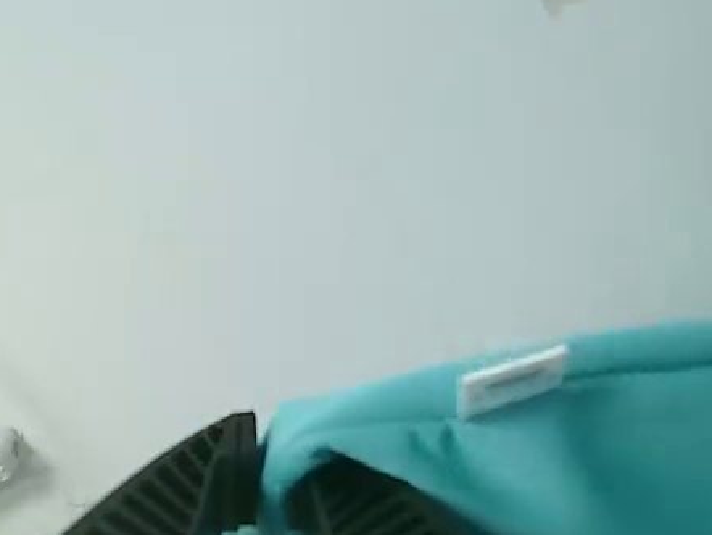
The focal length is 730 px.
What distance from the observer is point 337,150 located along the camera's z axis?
548mm

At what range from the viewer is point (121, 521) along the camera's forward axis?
0.097 m

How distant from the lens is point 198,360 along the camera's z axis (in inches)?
22.65

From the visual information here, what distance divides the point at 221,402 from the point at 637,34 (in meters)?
0.419

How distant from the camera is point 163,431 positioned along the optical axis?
58.7 centimetres

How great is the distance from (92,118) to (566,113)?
1.142 feet

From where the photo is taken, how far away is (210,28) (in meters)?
0.515

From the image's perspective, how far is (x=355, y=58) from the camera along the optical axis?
53.9 cm

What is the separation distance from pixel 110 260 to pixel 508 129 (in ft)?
1.039

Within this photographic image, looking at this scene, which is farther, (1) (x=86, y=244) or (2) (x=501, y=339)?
(2) (x=501, y=339)

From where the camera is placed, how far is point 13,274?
1.766 ft

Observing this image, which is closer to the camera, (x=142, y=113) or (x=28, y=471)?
(x=142, y=113)

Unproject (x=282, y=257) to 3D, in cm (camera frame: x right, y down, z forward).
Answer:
(-5.7, -0.8, 56.2)

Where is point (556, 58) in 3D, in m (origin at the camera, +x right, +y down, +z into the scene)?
(0.146, -0.152, 0.558)

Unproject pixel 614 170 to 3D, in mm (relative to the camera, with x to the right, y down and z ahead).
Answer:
(196, -73, 577)

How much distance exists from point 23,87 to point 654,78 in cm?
45.5

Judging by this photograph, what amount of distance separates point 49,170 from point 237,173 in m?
0.137

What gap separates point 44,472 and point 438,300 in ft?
1.174

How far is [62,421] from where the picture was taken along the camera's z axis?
574 mm

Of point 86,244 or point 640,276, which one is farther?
point 640,276

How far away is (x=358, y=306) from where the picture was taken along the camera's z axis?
0.581 meters
